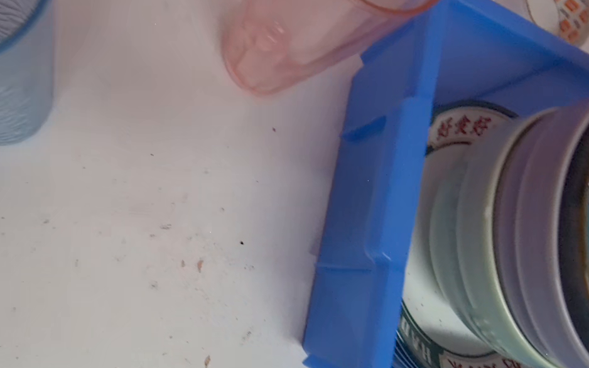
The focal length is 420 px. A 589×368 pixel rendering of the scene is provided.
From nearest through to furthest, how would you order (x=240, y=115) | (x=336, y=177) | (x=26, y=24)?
(x=26, y=24), (x=240, y=115), (x=336, y=177)

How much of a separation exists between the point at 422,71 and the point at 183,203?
16.6 cm

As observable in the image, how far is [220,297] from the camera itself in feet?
0.959

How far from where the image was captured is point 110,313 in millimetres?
254

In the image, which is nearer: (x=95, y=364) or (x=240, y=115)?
(x=95, y=364)

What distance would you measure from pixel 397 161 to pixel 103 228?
0.603ft

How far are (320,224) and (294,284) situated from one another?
49mm

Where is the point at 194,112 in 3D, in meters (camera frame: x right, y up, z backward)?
(-0.074, 0.049, -0.303)

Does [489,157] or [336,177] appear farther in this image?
[336,177]

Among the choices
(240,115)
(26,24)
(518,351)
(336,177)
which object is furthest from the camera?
(336,177)

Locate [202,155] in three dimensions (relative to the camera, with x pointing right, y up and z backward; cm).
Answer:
(-6.8, 1.9, -30.1)

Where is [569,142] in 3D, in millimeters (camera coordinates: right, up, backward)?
(131, 18, -249)

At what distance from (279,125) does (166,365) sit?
0.184 meters

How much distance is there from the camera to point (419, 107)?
26.6 centimetres

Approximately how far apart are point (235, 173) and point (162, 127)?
62 mm

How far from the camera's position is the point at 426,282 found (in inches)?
13.05

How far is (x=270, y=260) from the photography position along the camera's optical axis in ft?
1.034

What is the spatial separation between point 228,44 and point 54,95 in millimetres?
126

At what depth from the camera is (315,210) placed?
0.339 meters

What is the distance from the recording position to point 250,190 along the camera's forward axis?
0.315 m

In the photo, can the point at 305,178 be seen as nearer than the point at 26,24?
No

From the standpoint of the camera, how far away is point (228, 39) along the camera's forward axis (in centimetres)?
31.0

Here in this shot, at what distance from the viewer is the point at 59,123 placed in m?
0.255
